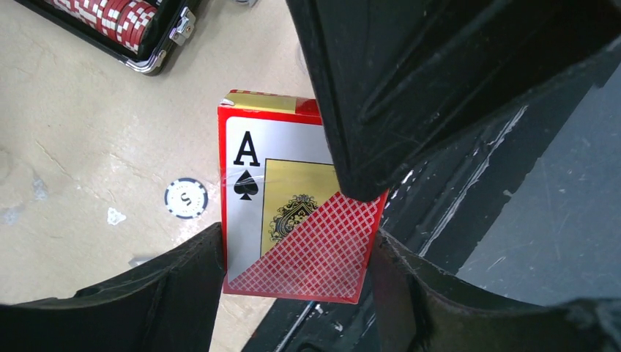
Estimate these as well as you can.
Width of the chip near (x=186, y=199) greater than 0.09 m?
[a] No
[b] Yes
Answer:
a
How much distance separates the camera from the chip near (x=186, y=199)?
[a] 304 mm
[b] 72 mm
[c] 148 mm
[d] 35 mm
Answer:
a
